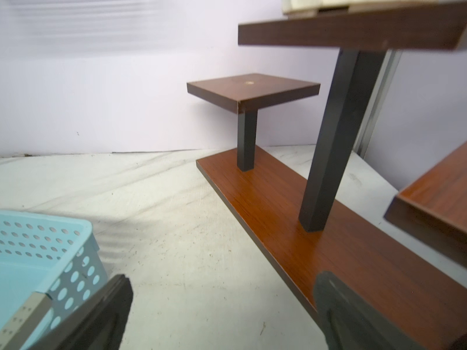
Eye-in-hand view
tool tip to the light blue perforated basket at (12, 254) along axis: 111 mm.
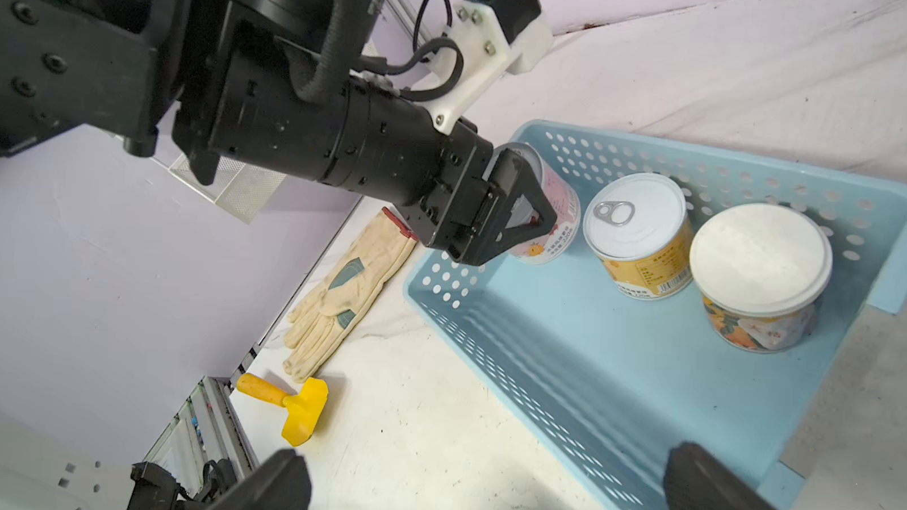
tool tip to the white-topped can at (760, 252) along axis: 132 mm.
